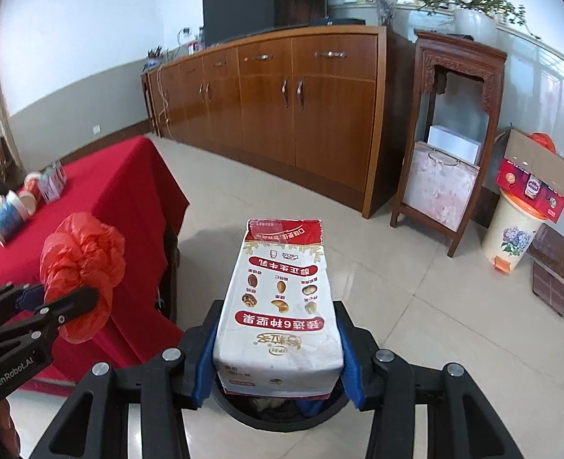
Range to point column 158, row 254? Around 20.8 inches.
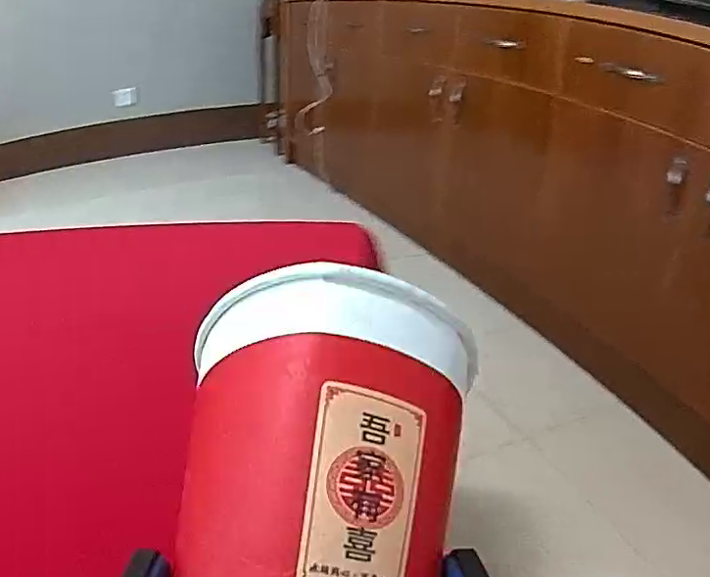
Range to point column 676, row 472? Around 38.6 inches.
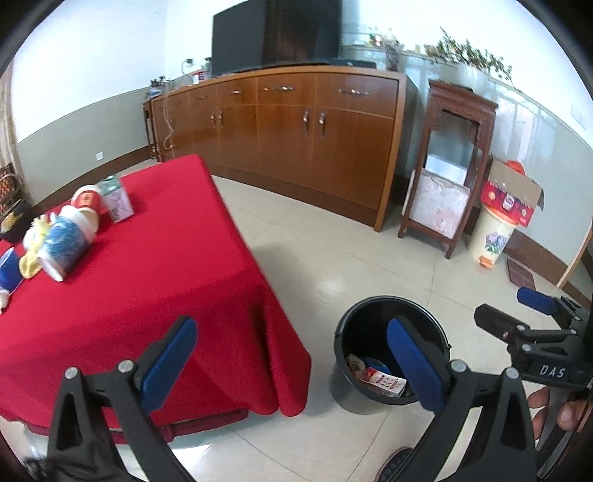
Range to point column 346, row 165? Around 39.3 inches.
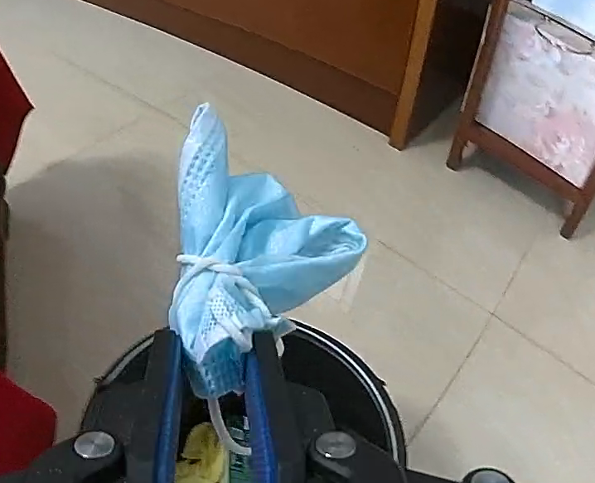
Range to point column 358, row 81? Around 40.0 inches.
